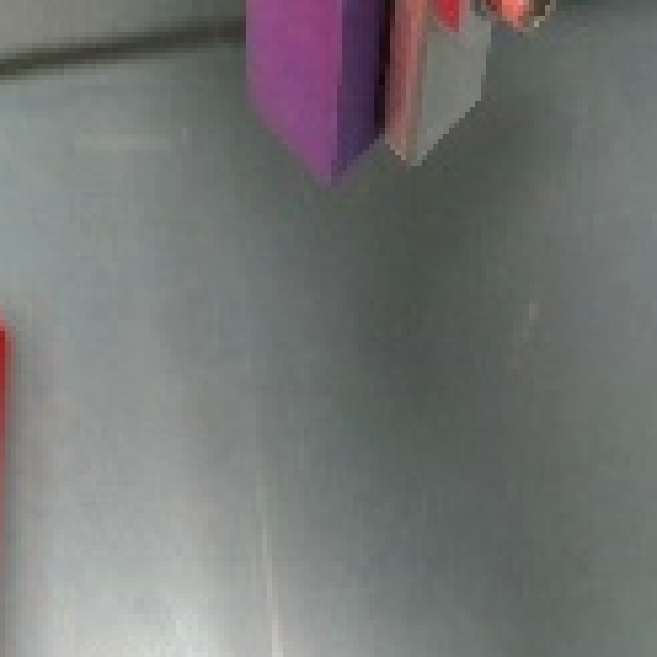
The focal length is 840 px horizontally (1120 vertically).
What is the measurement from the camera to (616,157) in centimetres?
24.5

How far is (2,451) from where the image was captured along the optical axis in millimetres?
209

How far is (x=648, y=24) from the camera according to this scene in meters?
0.27

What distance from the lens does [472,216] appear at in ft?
0.78

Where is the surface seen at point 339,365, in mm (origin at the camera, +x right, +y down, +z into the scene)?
(3, 7, 218)

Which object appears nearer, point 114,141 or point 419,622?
point 419,622

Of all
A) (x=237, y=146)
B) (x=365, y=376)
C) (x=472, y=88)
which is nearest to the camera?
(x=472, y=88)

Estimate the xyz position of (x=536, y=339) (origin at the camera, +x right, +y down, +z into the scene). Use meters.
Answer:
(0.054, 0.002, 0.220)

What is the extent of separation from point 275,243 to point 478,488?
0.246 feet

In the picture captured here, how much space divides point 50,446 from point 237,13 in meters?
0.12

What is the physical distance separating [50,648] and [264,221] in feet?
0.33

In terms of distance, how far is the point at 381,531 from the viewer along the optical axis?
20.0 centimetres

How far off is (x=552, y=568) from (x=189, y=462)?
0.287 feet

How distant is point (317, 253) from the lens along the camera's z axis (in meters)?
0.23

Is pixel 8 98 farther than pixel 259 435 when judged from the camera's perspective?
Yes

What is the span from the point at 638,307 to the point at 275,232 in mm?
99

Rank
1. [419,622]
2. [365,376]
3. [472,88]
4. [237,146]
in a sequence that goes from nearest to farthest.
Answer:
[472,88] → [419,622] → [365,376] → [237,146]

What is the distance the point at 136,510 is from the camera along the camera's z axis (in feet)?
0.67

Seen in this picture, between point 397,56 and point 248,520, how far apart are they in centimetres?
10.4

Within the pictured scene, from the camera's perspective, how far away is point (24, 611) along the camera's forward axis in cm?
19.3

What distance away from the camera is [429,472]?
206 mm

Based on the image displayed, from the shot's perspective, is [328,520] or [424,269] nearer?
[328,520]

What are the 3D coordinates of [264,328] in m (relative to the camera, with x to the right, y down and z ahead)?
(-0.017, 0.000, 0.222)
